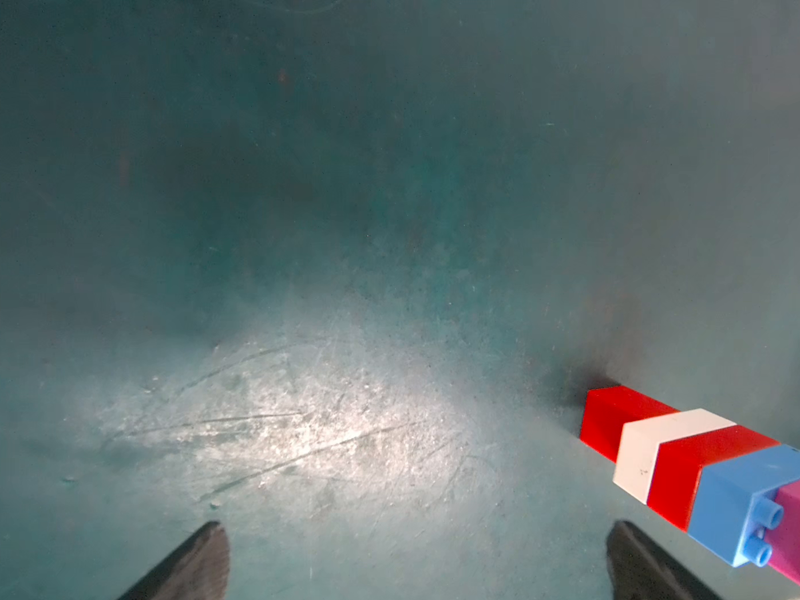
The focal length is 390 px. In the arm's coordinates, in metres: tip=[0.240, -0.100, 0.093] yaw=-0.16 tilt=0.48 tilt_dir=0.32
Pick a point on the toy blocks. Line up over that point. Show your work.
Toy blocks: pixel (705, 469)
Where the gripper would land: (338, 413)
Gap right in the image ≈ 0.139 m
Gap up in the image ≈ -0.020 m
Image right, in the arm's axes = (cos(yaw), sin(yaw)) = (cos(-0.16), sin(-0.16)) = (0.987, -0.159)
Image up, in the arm's axes = (-sin(yaw), cos(yaw)) = (0.159, 0.987)
Move = gap right · image right + gap up · image up = 0.139 · (0.987, -0.159) + (-0.020) · (0.159, 0.987) = (0.134, -0.042) m
Target = tip + move = (0.240, -0.100) + (0.134, -0.042) = (0.374, -0.142) m
Distance to move = √(0.134² + (-0.042)²) = 0.140 m
Lined up before moving (within 0.02 m)? 0.140 ≥ 0.02, so no
